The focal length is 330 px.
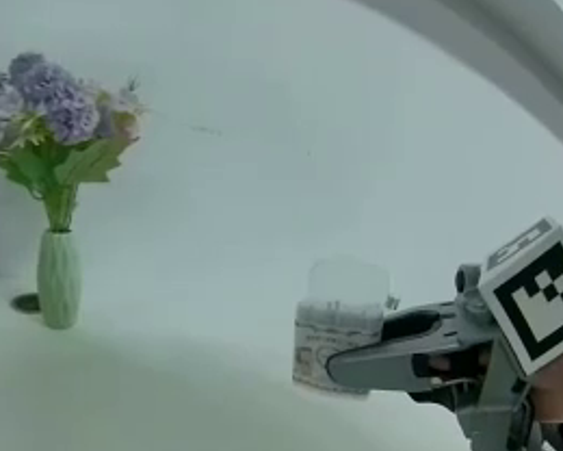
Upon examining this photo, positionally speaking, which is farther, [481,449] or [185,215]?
[185,215]

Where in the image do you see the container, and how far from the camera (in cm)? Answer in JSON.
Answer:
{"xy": [341, 332], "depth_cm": 25.3}

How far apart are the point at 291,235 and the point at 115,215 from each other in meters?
0.298

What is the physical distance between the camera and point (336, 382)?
0.805 ft

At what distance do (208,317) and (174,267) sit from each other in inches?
4.12

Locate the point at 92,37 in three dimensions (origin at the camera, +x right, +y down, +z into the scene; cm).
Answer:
(-25.6, -29.4, 42.0)

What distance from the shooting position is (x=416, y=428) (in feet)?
1.182

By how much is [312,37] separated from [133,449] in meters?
0.619

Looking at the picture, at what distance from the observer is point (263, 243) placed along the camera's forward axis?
0.571 meters

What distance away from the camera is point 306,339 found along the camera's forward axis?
259 millimetres

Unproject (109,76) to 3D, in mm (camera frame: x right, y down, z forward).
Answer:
(-238, -233, 439)

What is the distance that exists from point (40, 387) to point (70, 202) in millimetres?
206

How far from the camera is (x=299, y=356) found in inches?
10.23

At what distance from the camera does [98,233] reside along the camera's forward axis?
46.7 cm

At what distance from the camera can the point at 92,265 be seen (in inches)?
18.48

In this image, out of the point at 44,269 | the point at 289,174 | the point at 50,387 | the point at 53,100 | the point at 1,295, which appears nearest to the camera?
the point at 53,100

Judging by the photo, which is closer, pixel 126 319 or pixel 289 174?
pixel 126 319

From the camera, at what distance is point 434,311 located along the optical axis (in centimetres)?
27.3
